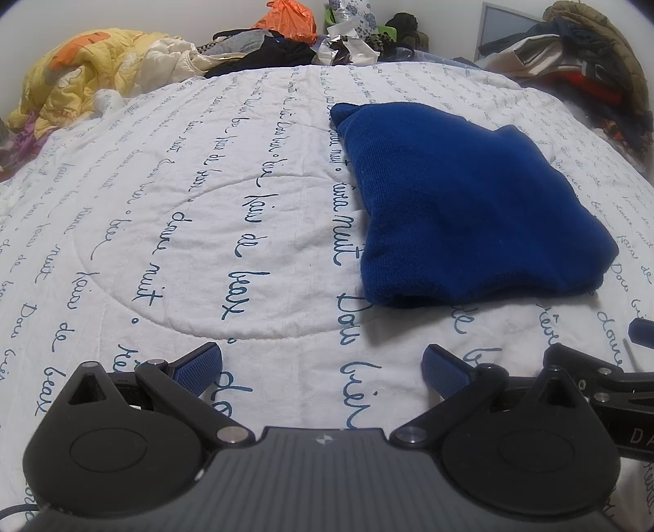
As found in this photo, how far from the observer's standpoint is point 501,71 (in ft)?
4.001

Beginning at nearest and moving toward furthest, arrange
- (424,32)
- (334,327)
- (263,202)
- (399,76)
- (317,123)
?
1. (334,327)
2. (263,202)
3. (317,123)
4. (399,76)
5. (424,32)

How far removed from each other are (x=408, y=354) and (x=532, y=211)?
148 millimetres

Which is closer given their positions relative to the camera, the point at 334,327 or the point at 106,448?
the point at 106,448

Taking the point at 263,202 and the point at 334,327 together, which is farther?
the point at 263,202

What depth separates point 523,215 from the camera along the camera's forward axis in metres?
0.184

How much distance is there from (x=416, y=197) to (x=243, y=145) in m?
0.219

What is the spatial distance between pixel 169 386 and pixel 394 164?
0.601ft

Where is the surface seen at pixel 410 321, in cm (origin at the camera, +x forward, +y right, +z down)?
(16.2, 4.8, 2.6)

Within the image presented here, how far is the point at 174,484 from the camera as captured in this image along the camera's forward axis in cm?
4.2

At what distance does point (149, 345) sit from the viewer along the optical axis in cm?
15.0

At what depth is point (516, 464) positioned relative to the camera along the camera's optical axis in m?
0.043

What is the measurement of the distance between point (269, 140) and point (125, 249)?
0.197 m

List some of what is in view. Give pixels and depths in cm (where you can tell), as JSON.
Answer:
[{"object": "blue knit garment", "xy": [462, 200], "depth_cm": 18.2}, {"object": "orange bag", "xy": [290, 19], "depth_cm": 109.1}, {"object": "yellow blanket", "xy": [82, 69]}, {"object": "white quilt", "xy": [204, 245], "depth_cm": 20.2}]

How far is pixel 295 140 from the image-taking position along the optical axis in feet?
1.007

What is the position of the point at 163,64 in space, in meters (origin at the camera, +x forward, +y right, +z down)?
(0.558, -0.410, -0.541)

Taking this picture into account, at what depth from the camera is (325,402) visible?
13.4cm

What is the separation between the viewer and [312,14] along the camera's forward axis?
1123mm
